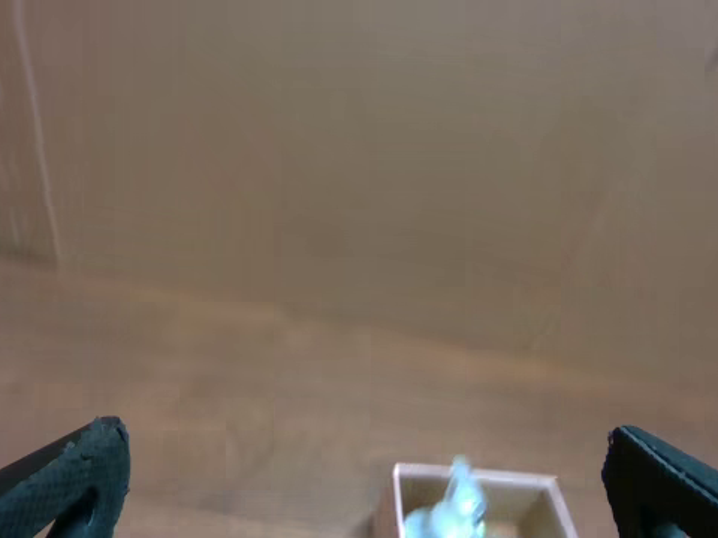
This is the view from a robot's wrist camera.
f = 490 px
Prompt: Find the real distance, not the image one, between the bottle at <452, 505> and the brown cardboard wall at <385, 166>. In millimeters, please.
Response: 444 mm

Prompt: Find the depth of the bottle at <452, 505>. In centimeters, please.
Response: 43.6 cm

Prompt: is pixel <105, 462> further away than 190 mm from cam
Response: no

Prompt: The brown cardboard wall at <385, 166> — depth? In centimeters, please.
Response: 69.0 cm

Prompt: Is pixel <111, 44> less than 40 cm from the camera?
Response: no

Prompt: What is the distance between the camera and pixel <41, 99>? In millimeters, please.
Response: 658 mm

